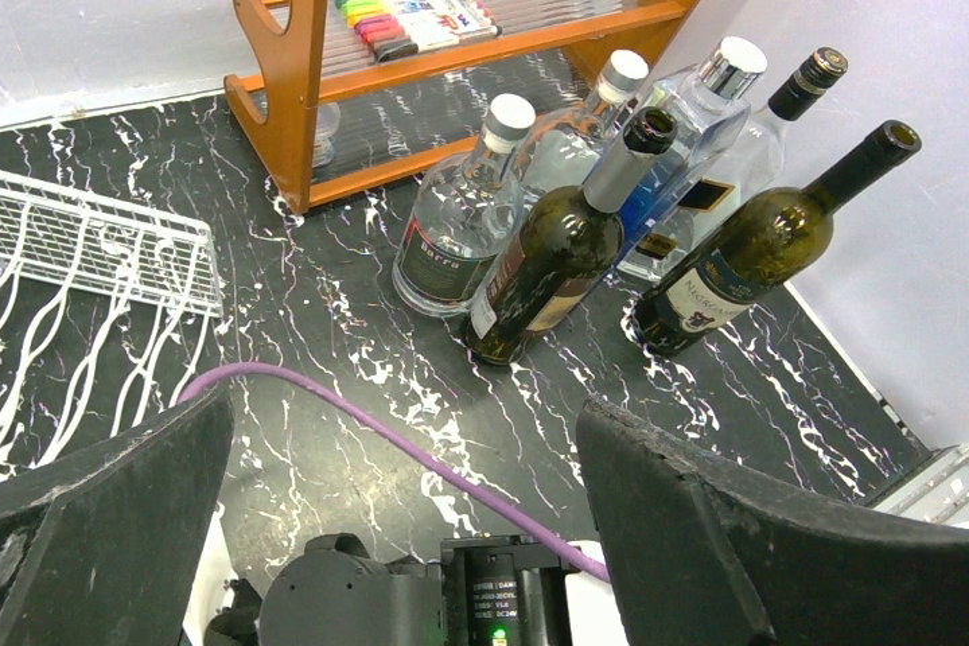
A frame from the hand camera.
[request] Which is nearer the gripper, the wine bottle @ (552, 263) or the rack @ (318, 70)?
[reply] wine bottle
